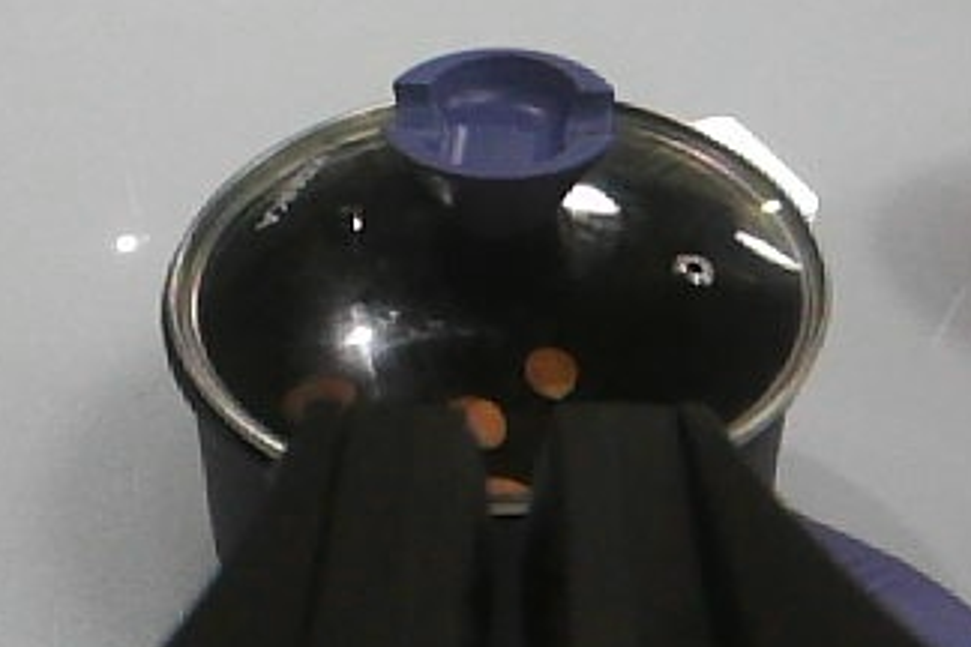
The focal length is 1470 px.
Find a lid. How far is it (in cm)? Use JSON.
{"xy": [693, 244], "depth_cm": 39.6}
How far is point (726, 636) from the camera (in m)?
0.085
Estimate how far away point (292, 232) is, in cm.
41.0
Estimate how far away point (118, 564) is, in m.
0.423
